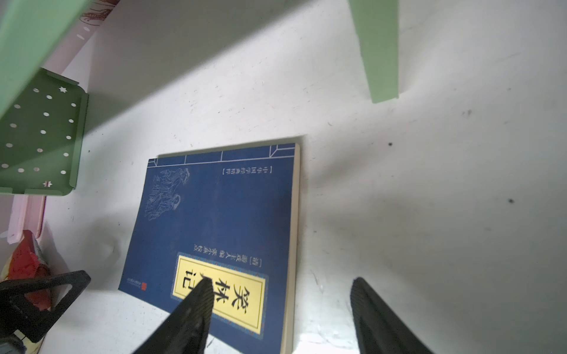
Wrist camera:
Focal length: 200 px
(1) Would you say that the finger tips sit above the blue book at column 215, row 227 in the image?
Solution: No.
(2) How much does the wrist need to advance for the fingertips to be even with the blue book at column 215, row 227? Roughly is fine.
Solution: About 6 cm.
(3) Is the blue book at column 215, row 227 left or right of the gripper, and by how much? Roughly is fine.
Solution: 6 cm to the left.
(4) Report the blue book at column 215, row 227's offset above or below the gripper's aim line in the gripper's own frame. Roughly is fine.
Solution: 2 cm down.
